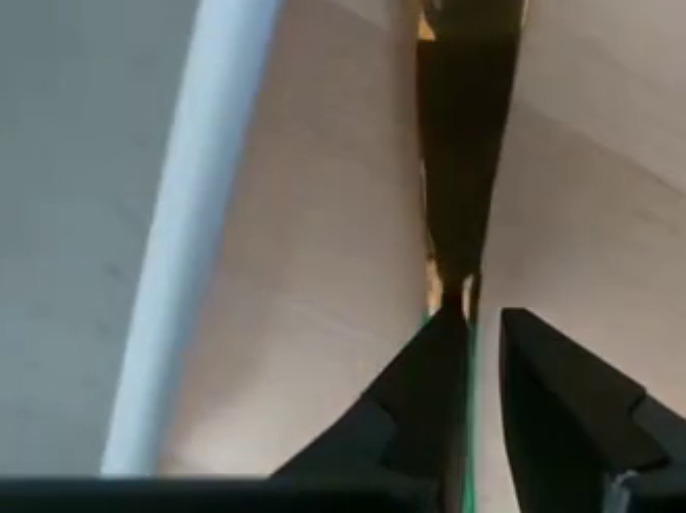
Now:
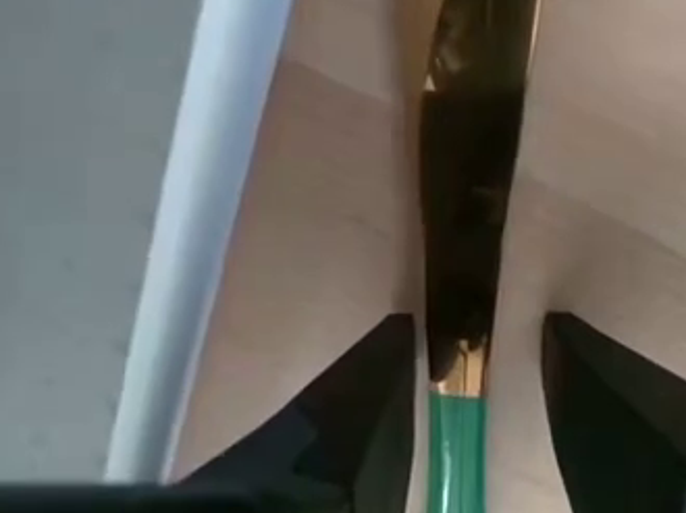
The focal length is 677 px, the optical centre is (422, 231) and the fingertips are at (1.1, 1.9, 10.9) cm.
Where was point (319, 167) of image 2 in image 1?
[321, 91]
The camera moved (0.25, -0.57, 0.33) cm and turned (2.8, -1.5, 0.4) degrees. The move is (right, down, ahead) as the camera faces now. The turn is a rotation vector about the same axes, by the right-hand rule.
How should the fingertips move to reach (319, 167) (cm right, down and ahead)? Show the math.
Same point in image 1: (321, 91)
Lens distortion: small
With the camera's turn undone = (321, 91) rotated by (-2.8, 1.5, -0.4) degrees = (339, 126)
Shift in y = 126 - 167 = -41 px
Pixels from centre = 126 - 231 = -105 px
Depth = (focal length * move down - pixels from centre * move ahead) / shift = (677 * (-0.57) - (-105) * 0.33) / (-41) = (-385.89 - (-34.65)) / (-41) = -351.24 / (-41) = 8.6 cm
Right of the camera = (x - centre x) * depth / focal length = (319 - 422) * 8.6 / 677 = -1.3 cm
Down from the camera = (y - centre y) * depth / focal length = (167 - 231) * 8.6 / 677 = -0.8 cm
From the fingertips = (right, down, depth) - fingertips = (-1.3, -0.8, 8.6) - (1.1, 1.9, 10.9) = (-2.4, -2.7, -2.3) cm
Would closing now pinch that exact spot? no
